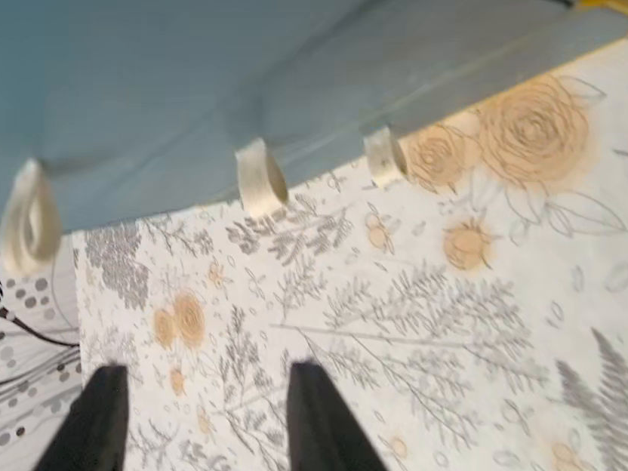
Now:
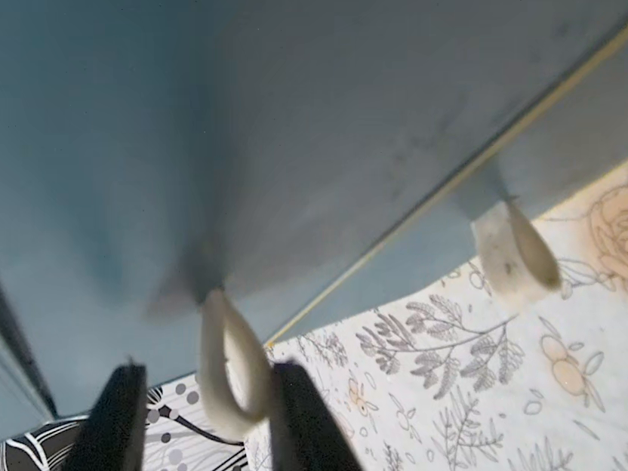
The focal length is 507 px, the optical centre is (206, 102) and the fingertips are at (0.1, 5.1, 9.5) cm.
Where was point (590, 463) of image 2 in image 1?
[379, 286]
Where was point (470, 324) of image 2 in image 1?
[321, 211]
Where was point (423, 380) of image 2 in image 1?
[276, 254]
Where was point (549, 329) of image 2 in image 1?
[372, 209]
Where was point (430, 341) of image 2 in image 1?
[288, 226]
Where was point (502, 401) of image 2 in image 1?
[331, 259]
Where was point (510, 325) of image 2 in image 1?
[348, 210]
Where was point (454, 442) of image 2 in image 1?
[291, 293]
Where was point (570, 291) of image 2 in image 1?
[390, 186]
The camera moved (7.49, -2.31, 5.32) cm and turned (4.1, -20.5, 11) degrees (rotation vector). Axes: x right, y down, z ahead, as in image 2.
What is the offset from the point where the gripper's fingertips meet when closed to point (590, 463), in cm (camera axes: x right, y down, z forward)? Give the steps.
Same point in image 1: (379, 286)
Lens distortion: small
Without the rotation = (379, 286) rotated by (-4.1, 20.5, -11) degrees = (681, 312)
Shift in y = 312 − 463 = -151 px
Pixels from centre = 312 − 102 = 210 px
Depth = (focal length × move down − pixels from centre × move ahead) / shift = (507 × (-2.31) − 210 × 5.32) / (-151) = (-1171.17 − 1117.2) / (-151) = -2288.37 / (-151) = 15.2 cm
Right of the camera ≈ 11.6 cm
Down from the camera ≈ 10.1 cm
Offset = (right, down, depth) − fingertips = (11.6, 10.1, 15.2) − (0.1, 5.1, 9.5) = (11.5, 5.0, 5.7) cm
Is that point where the fingertips would close? no
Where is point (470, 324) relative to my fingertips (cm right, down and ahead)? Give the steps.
Same point in image 1: (321, 211)
Lens distortion: small
Without the rotation = (321, 211) rotated by (-4.1, 20.5, -11) degrees = (571, 224)
Shift in x = 571 − 470 = 101 px
Pixels from centre = 571 − 206 = 365 px
Depth = (focal length × move right − pixels from centre × move ahead) / shift = (507 × 7.49 − 365 × 5.32) / 101 = (3797.43 − 1941.8) / 101 = 1855.63 / 101 = 18.4 cm
Right of the camera ≈ 9.6 cm
Down from the camera ≈ 7.5 cm
Offset = (right, down, depth) − fingertips = (9.6, 7.5, 18.4) − (0.1, 5.1, 9.5) = (9.5, 2.4, 8.9) cm
Is that point where the fingertips would close? no
